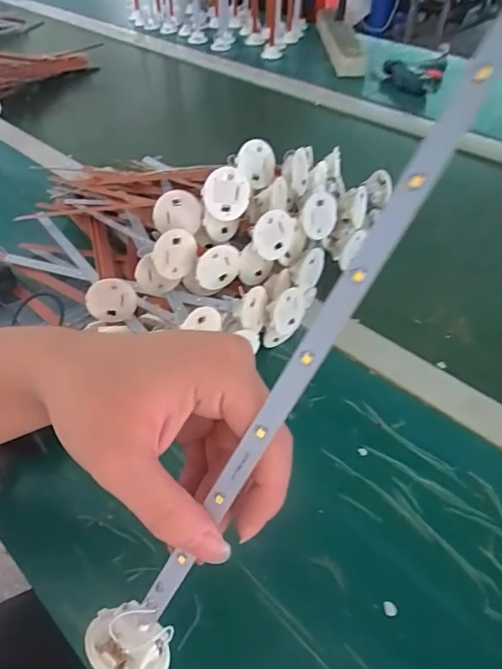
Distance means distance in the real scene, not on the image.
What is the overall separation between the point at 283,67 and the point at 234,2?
15.27 inches

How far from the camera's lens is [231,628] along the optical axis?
0.908ft

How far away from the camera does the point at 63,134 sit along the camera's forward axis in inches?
41.03

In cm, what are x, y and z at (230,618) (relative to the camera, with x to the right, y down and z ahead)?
(-1.3, 16.9, 28.0)

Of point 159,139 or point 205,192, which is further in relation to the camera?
point 159,139

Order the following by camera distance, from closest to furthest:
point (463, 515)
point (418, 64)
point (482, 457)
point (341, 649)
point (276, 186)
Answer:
point (341, 649)
point (463, 515)
point (482, 457)
point (276, 186)
point (418, 64)

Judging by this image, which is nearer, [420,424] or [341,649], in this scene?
[341,649]

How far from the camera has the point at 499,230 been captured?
0.580 meters

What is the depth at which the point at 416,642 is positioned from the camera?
277 millimetres

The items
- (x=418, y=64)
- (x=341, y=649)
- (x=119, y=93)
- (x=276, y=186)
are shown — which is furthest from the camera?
(x=119, y=93)

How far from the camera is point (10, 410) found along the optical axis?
0.237m

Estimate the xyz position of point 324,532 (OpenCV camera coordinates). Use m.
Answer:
(0.048, 0.133, 0.322)

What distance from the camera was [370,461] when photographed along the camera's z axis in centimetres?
36.1

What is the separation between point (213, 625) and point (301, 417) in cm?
16.3

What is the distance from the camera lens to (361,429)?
380mm

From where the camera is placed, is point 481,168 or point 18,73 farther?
point 18,73

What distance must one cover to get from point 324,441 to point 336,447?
0.40 inches

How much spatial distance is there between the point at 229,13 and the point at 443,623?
1368mm

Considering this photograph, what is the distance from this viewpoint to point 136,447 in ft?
0.597

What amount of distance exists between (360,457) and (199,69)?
0.922 m

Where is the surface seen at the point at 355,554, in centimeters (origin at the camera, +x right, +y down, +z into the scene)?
(6.6, 14.2, 31.2)

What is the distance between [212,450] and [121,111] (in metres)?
1.017

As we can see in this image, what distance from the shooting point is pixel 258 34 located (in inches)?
43.56
